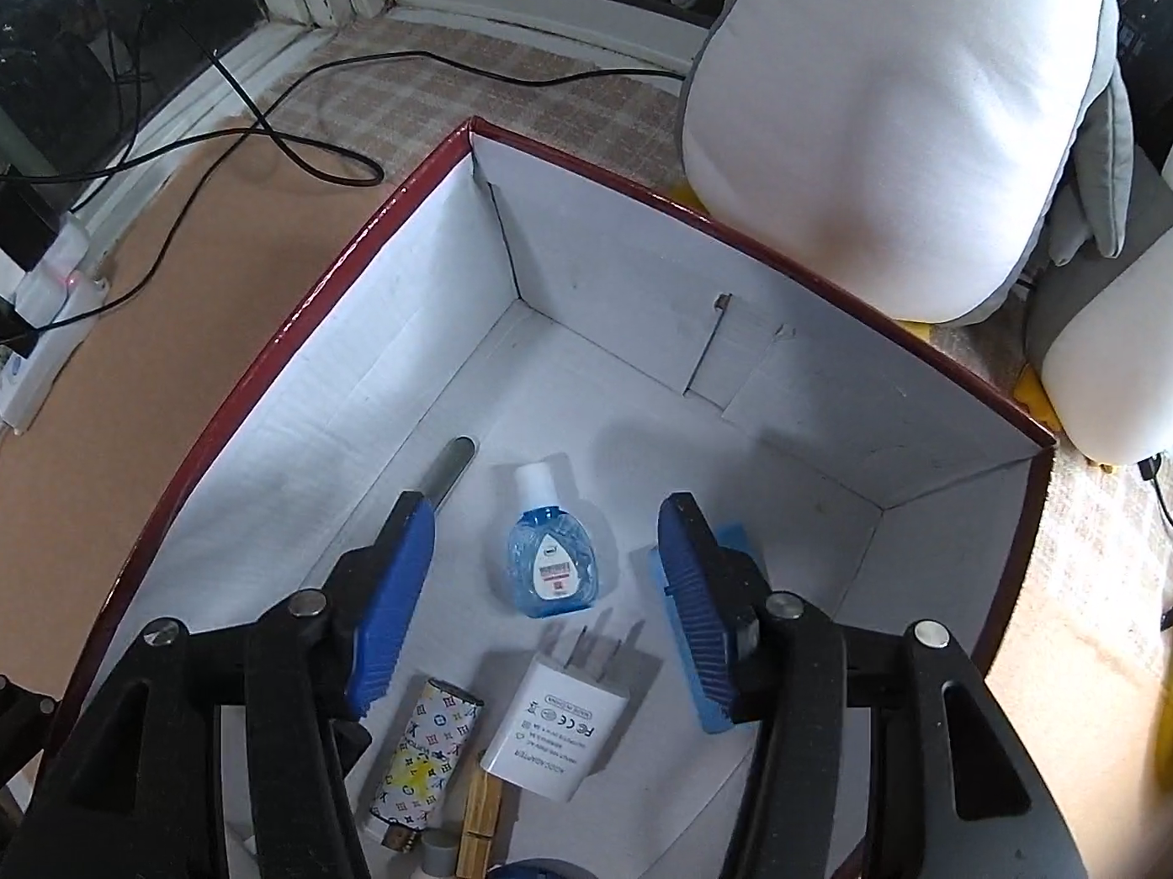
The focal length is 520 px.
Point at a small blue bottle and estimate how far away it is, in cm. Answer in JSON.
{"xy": [553, 569], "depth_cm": 16.7}
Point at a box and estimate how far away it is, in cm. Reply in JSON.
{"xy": [530, 304], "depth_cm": 22.4}
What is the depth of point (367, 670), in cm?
6.6
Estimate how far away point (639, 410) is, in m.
0.204
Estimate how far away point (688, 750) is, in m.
0.149
